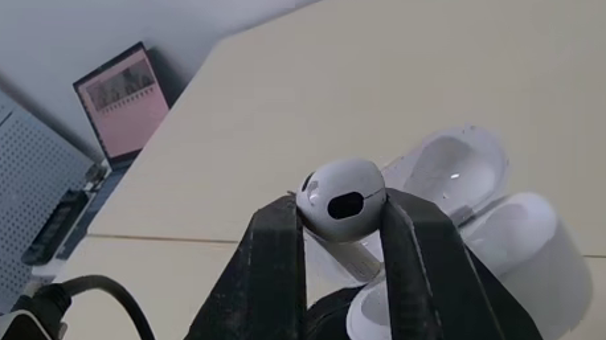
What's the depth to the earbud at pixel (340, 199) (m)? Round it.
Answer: The camera is 0.09m from the earbud at pixel (340, 199).
